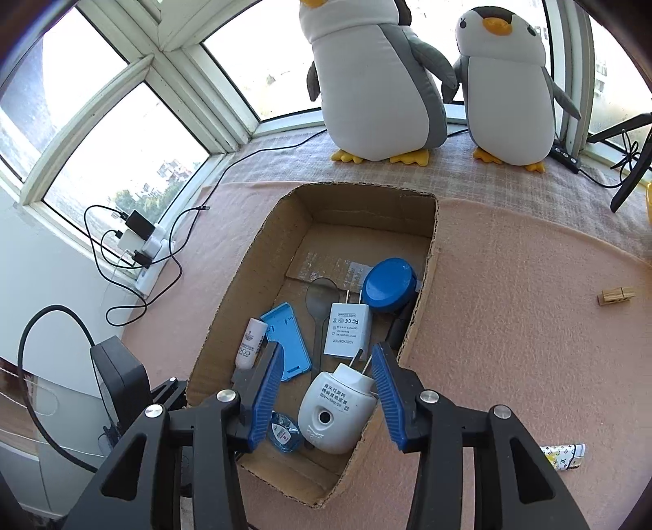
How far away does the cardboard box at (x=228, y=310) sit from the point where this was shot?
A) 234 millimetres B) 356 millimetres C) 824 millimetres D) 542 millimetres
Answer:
A
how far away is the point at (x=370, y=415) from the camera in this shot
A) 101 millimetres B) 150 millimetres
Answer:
B
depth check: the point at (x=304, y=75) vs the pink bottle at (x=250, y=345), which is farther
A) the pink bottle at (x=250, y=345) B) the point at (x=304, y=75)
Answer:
B
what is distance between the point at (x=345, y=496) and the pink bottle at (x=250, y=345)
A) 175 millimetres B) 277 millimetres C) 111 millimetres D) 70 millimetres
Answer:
A
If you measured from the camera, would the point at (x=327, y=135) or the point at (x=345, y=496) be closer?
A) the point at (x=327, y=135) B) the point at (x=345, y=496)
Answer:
B
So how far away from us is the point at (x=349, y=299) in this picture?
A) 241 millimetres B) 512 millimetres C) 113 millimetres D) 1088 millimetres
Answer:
A
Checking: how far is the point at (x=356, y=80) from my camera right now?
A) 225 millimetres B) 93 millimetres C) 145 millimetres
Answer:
A
